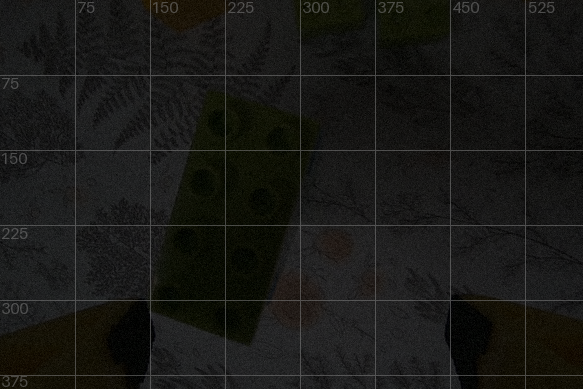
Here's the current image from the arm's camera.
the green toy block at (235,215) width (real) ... 31mm.
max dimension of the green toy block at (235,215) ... 61mm.
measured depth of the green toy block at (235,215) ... 102mm.
